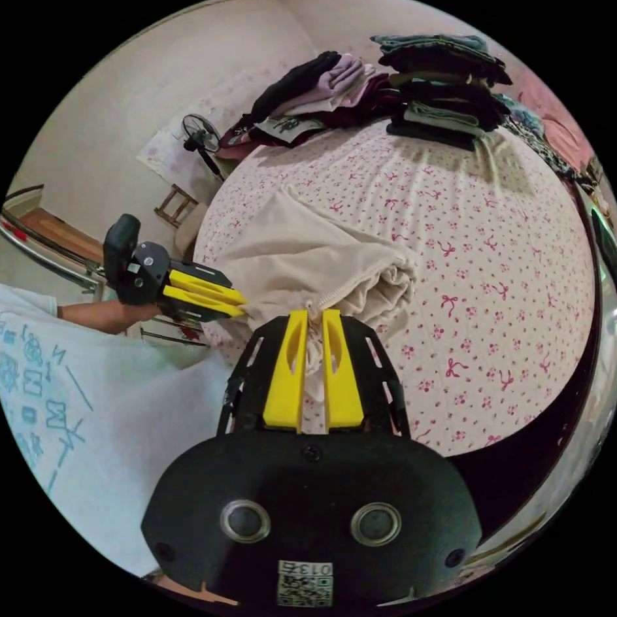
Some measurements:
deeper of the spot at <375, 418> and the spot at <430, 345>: spot at <430, 345>
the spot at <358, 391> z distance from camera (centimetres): 6.7
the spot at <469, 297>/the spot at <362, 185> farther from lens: spot at <362, 185>
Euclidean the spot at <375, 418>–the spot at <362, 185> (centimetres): 39.7
